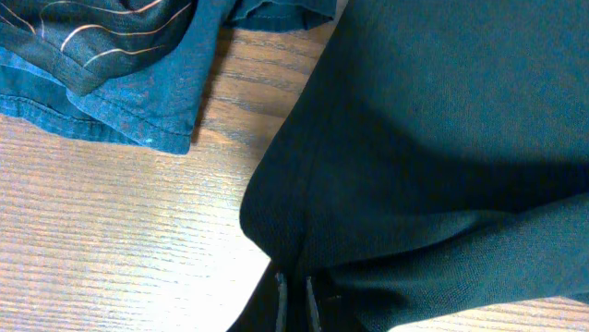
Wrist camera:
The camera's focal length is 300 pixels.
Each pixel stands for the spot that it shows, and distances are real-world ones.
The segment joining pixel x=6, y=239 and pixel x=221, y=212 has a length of 0.119 m.
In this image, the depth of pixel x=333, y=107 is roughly 0.172 m.
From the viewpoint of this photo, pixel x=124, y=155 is 0.170 m away.
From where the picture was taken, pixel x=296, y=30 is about 0.172 m away.
